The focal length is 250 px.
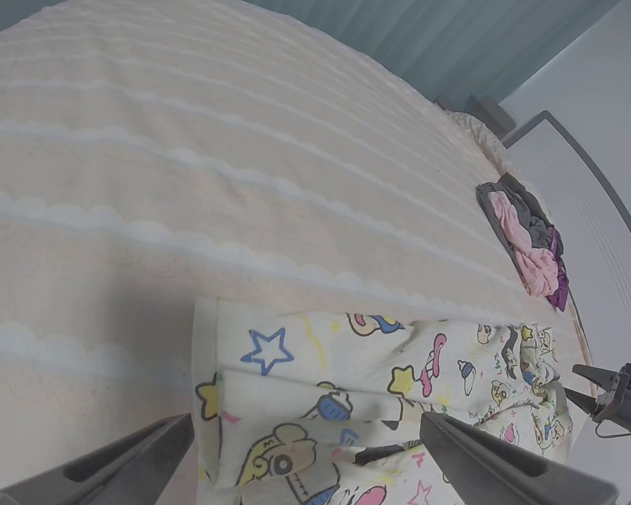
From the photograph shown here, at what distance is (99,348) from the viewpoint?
8.8 cm

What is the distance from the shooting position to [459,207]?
42.7 centimetres

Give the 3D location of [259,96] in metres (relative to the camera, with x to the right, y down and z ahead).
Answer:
(-0.066, -0.193, 0.283)

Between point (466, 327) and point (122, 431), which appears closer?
point (122, 431)

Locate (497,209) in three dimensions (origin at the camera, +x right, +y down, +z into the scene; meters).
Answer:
(0.411, -0.111, 0.500)

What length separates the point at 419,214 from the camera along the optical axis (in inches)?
12.43

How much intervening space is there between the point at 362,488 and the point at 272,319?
0.334 feet

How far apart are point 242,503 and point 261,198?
7.50 inches

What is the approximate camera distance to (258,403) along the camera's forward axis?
3.17 inches

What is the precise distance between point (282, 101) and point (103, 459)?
36.0cm

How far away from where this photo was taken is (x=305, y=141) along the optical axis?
26.9cm

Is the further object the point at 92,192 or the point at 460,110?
the point at 460,110

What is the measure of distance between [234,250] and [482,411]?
0.245 m

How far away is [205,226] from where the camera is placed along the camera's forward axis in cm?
15.4

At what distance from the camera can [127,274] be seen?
0.372ft

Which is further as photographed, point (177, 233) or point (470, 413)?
point (470, 413)

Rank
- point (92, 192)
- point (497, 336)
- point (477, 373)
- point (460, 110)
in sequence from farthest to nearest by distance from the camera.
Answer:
point (460, 110)
point (497, 336)
point (477, 373)
point (92, 192)

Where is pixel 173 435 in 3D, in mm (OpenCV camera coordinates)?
(-50, 62, 64)

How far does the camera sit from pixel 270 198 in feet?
0.642

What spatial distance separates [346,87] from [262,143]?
356 millimetres

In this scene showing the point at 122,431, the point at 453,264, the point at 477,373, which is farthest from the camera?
the point at 453,264

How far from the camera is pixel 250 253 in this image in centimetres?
16.0

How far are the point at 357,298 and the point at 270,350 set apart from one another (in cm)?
9.1
